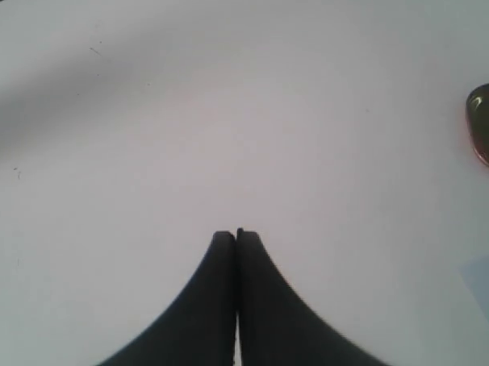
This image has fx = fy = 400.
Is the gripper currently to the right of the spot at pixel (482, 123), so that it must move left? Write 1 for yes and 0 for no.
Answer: 0
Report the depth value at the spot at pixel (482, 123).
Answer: approx. 34.1 centimetres
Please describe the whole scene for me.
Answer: A dark, pointed gripper reaches in from the bottom over a mostly bare, pale surface. A dark rounded object with a reddish edge is cut off at the right side, with a faint bluish-grey patch below it. A soft shadow and a few small dark marks show toward the upper left.
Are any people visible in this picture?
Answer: No, nobody is visible.
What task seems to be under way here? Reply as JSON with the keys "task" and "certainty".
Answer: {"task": "unclear; the gripper is over a mostly bare pale surface and isn't visibly holding anything", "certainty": "low"}
